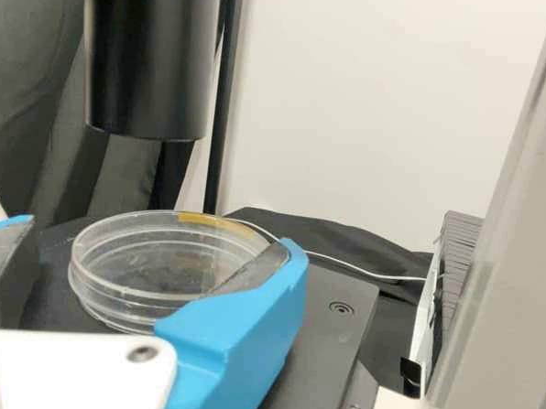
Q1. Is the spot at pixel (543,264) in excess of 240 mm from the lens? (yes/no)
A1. no

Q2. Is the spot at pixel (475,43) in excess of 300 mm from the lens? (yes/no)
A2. yes

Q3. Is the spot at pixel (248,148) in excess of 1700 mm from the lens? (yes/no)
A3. no

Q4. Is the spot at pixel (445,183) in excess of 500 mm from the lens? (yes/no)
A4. yes

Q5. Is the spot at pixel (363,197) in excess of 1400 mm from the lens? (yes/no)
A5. no

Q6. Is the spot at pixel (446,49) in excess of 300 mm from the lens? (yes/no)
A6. yes

